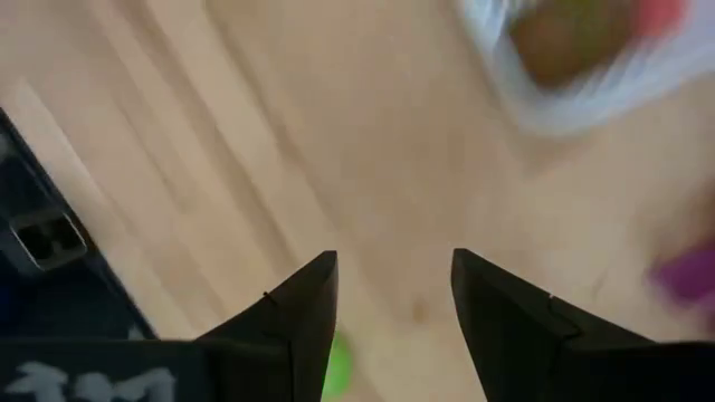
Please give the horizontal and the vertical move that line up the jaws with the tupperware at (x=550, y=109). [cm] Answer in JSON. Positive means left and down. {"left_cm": -11.5, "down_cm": -3.0}
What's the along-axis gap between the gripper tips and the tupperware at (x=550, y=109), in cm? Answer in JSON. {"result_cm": 14.9}
